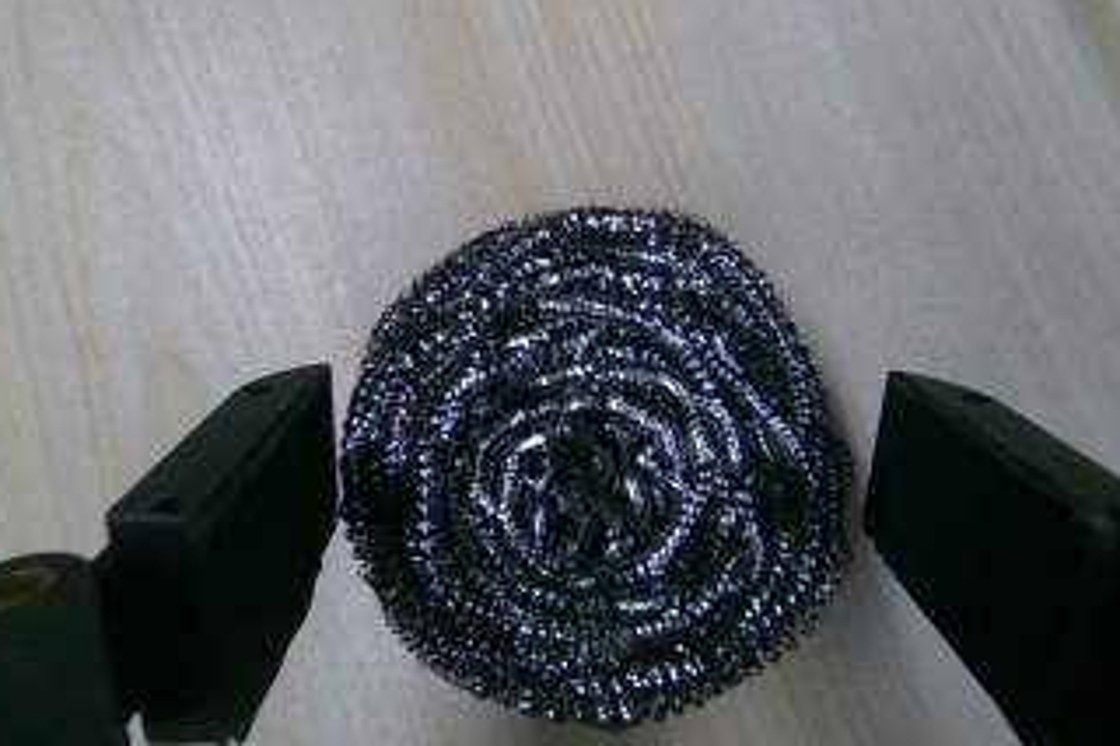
Give me the width of the round steel-wool scourer at 684,488, please. (in millimeters)
55 millimeters

